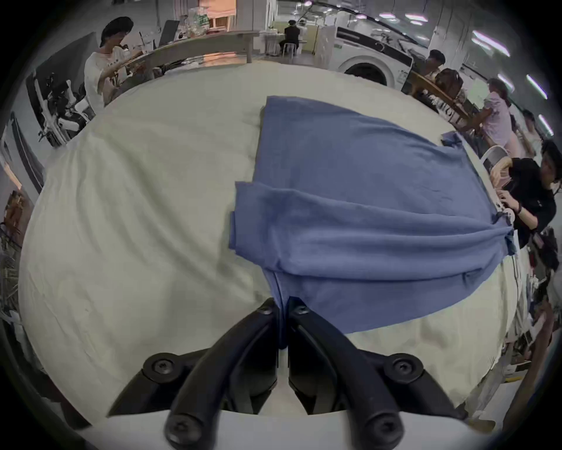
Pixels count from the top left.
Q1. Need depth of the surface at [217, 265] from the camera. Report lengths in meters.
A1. 0.118 m

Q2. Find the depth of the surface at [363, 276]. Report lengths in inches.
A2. 5.0 in

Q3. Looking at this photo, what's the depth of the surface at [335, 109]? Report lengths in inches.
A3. 8.5 in

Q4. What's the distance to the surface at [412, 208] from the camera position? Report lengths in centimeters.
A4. 15.7 cm

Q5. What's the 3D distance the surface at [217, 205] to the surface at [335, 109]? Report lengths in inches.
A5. 9.2 in

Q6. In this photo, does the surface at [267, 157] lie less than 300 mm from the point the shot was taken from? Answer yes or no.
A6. yes

